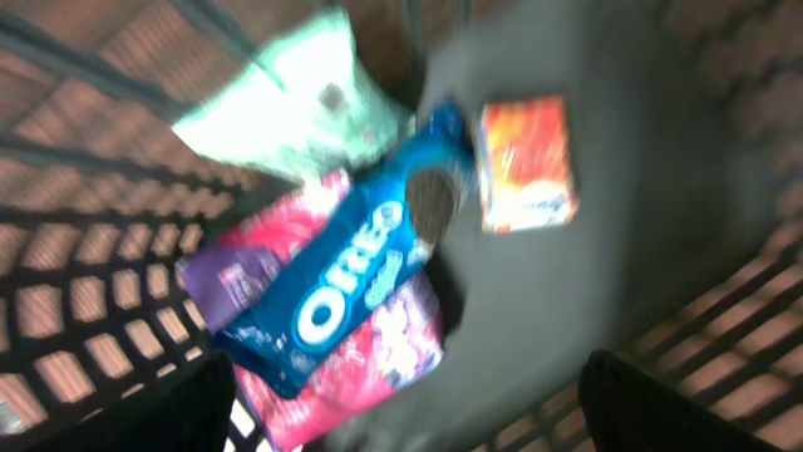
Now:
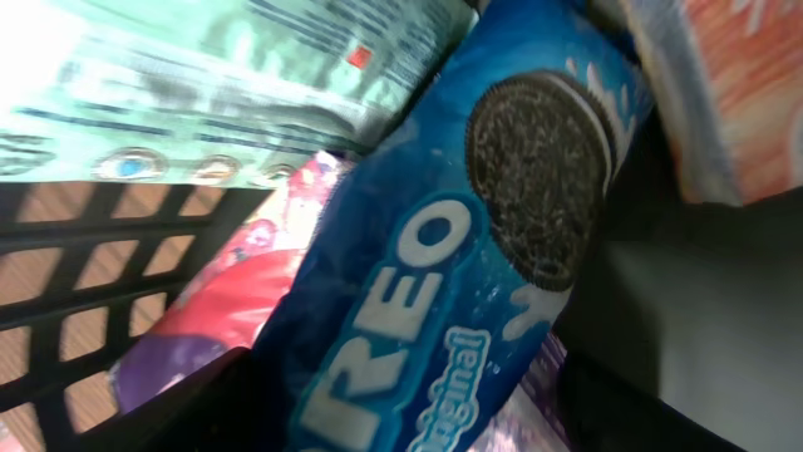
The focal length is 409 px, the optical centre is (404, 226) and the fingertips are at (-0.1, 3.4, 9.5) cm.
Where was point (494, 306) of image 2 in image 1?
[406, 246]
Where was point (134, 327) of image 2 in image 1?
[182, 243]
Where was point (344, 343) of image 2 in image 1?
[346, 248]
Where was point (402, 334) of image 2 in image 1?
[372, 250]
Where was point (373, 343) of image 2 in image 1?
[358, 250]
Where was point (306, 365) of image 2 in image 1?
[327, 255]
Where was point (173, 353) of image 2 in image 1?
[237, 252]
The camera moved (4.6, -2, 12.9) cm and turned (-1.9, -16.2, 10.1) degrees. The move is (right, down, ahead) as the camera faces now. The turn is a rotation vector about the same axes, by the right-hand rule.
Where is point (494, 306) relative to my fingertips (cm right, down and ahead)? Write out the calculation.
In image 1: (406, 246)
Lens distortion: small
With the camera's turn undone = (406, 246) rotated by (1.9, 16.2, -10.1) degrees = (527, 222)
Disparity in y = 222 - 306 = -84 px
Pixels from centre = 222 - 226 = -4 px
Depth = (focal length * move down - pixels from centre * move ahead) / disparity = (409 * (-2) - (-4) * 12.9) / (-84) = (-818 - (-51.6)) / (-84) = -766.4 / (-84) = 9.1 cm
Right of the camera = (x - centre x) * depth / focal length = (494 - 404) * 9.1 / 409 = 2.0 cm
Down from the camera = (y - centre y) * depth / focal length = (306 - 226) * 9.1 / 409 = 1.8 cm
Offset = (right, down, depth) - fingertips = (2.0, 1.8, 9.1) - (-0.1, 3.4, 9.5) = (2.1, -1.6, -0.4) cm
Is that point where the fingertips would close? maybe
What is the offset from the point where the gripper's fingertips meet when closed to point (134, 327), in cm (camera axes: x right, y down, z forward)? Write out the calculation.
In image 1: (182, 243)
Lens distortion: small
With the camera's turn undone = (182, 243) rotated by (1.9, 16.2, -10.1) degrees = (319, 254)
Disparity in x = 319 - 134 = 185 px
Pixels from centre = 319 - 404 = -85 px
Depth = (focal length * move right - pixels from centre * move ahead) / disparity = (409 * 4.6 - (-85) * 12.9) / 185 = (1881.4 - (-1096.5)) / 185 = 2977.9 / 185 = 16.1 cm
Right of the camera ~ -10.8 cm
Down from the camera ~ 4.0 cm
Offset = (right, down, depth) - fingertips = (-10.8, 4.0, 16.1) - (-0.1, 3.4, 9.5) = (-10.7, 0.6, 6.6) cm
Is that point where the fingertips would close? no
